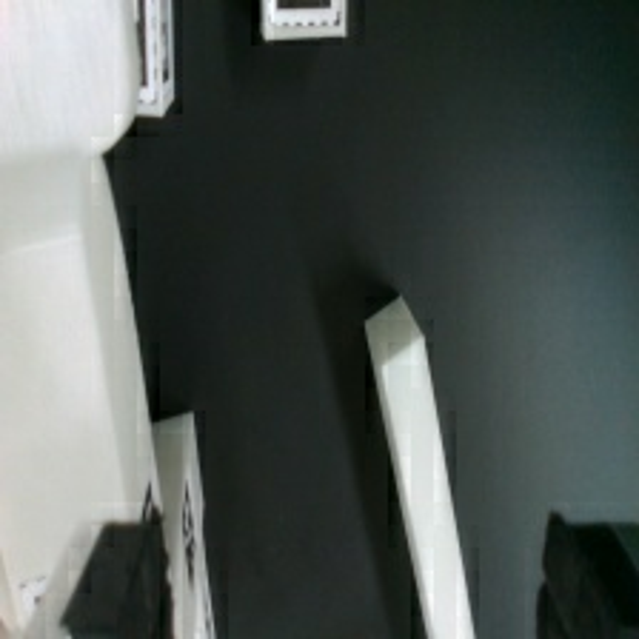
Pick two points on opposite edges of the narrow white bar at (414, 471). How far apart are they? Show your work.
Actual span ≈ 2.5 cm
Opposite edges: (393, 476), (447, 465)
Apparent span = √((447 - 393)² + (476 - 465)²) = 55 px
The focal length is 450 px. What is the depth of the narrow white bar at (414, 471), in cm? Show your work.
Depth = focal length × actual span / apparent span = 450 × 2.5 / 55 = 20.5 cm
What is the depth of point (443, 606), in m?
0.234
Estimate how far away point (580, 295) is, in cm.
25.0
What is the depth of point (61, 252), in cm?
10.1
